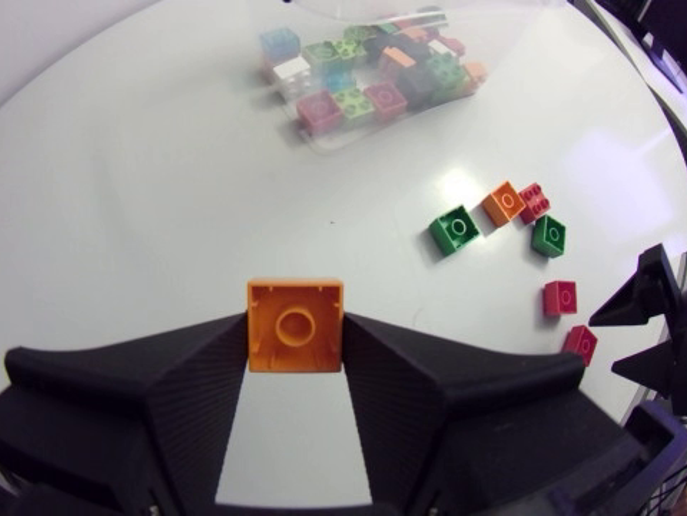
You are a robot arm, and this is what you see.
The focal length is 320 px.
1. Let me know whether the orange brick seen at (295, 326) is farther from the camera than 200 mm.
No
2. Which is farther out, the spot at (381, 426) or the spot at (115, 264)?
spot at (115, 264)
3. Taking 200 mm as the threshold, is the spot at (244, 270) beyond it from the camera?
Yes
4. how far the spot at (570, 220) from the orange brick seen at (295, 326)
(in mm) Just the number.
355
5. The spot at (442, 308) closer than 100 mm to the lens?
No
